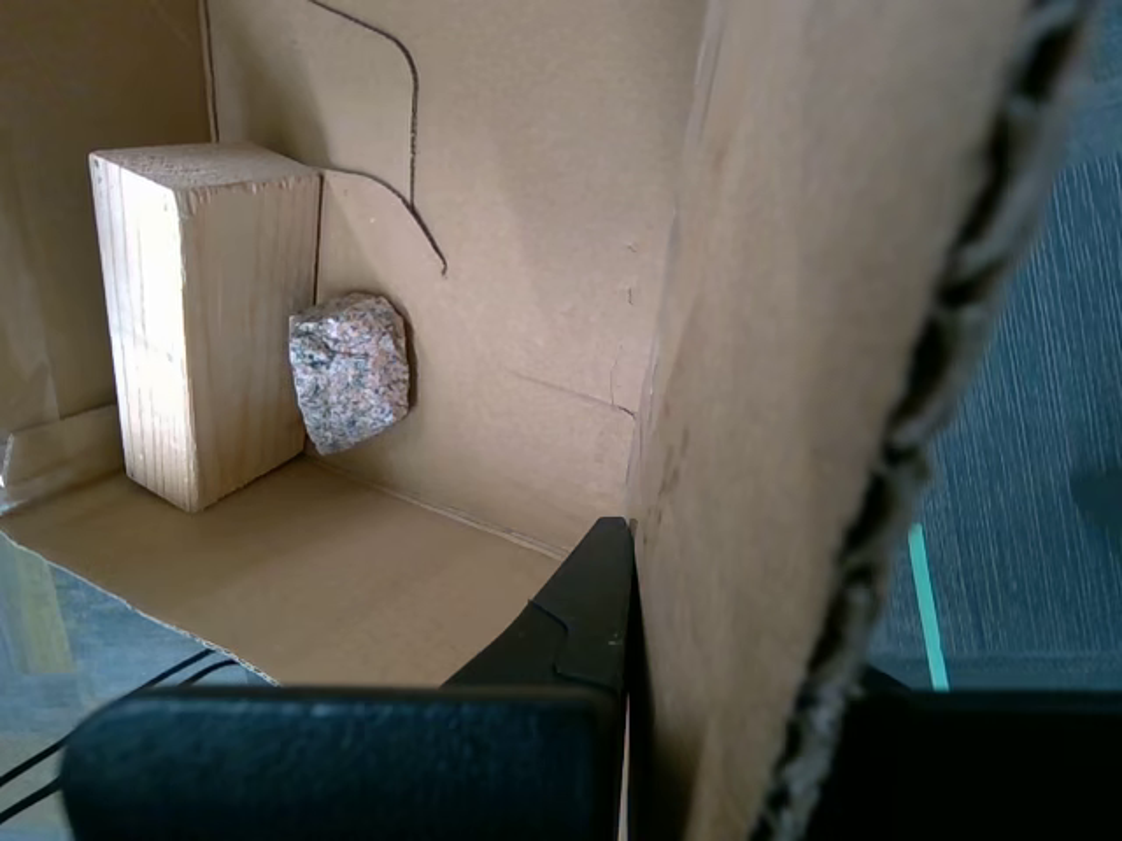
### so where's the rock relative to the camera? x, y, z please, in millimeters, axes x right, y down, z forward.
(-79, -25, 237)

